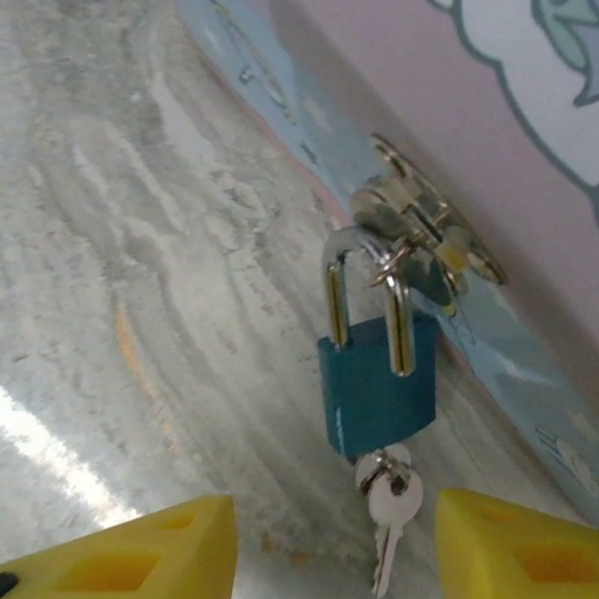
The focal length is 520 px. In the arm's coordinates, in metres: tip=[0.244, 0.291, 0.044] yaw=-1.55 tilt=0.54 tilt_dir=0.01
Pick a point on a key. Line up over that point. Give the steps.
Key: at (391, 510)
Where the gripper would land: (334, 485)
Gap right in the image ≈ 0.013 m
Gap up in the image ≈ -0.005 m
Image right, in the arm's axes = (cos(yaw), sin(yaw)) = (cos(-1.55), sin(-1.55)) = (0.021, -1.000)
Image up, in the arm's axes = (-sin(yaw), cos(yaw)) = (1.000, 0.021)
Move = gap right × image right + gap up × image up = 0.013 × (0.021, -1.000) + (-0.005) × (1.000, 0.021) = (-0.005, -0.013) m
Goal = tip + move = (0.244, 0.291) + (-0.005, -0.013) = (0.239, 0.278) m
Distance to move = √((-0.005)² + (-0.013)²) = 0.014 m
Lined up to begin with (within 0.02 m)? 0.014 < 0.02, so yes
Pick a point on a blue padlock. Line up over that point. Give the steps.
Blue padlock: at (376, 363)
Where the gripper would land: (334, 485)
Gap right in the image ≈ 0.009 m
Gap up in the image ≈ 0.028 m
Image right, in the arm's axes = (cos(yaw), sin(yaw)) = (cos(-1.55), sin(-1.55)) = (0.021, -1.000)
Image up, in the arm's axes = (-sin(yaw), cos(yaw)) = (1.000, 0.021)
Move = gap right × image right + gap up × image up = 0.009 × (0.021, -1.000) + 0.028 × (1.000, 0.021) = (0.028, -0.008) m
Goal = tip + move = (0.244, 0.291) + (0.028, -0.008) = (0.272, 0.283) m
Distance to move = √(0.028² + (-0.008)²) = 0.029 m
Lined up to begin with (within 0.02 m)? 0.029 ≥ 0.02, so no
